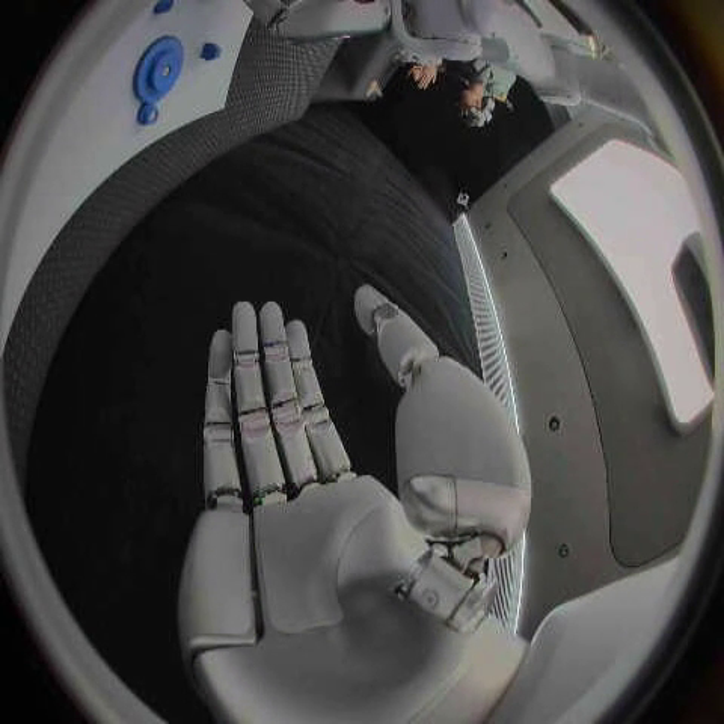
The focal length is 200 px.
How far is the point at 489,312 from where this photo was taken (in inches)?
70.15

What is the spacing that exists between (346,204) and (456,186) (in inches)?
83.93

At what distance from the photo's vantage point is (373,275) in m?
1.051

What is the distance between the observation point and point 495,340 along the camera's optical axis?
1.634 metres

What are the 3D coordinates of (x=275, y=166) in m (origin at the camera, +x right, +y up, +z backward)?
(-0.438, 0.839, -0.859)

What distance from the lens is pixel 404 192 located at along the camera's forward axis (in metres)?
1.781

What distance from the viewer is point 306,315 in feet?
2.402

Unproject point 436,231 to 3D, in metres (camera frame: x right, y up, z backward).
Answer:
(0.883, 1.152, -1.994)

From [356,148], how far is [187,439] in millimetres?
2074

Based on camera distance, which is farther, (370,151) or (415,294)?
(370,151)

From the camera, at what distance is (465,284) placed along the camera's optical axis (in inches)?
81.21

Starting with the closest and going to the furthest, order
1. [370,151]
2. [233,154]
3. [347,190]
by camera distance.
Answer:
[233,154], [347,190], [370,151]

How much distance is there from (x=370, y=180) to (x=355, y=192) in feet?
1.136

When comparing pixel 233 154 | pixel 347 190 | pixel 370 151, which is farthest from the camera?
pixel 370 151

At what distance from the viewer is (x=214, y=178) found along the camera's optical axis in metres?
0.630

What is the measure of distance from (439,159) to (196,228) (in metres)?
2.779

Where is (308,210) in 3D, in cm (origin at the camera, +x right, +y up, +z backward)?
(-24.3, 60.7, -90.5)

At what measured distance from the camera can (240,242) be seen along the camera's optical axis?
64.4cm

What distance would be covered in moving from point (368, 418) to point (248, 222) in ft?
2.594

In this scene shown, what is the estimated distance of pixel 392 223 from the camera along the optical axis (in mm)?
1386

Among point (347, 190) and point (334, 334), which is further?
point (347, 190)

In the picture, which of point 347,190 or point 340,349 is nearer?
point 340,349

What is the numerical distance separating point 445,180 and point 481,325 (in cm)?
170.6
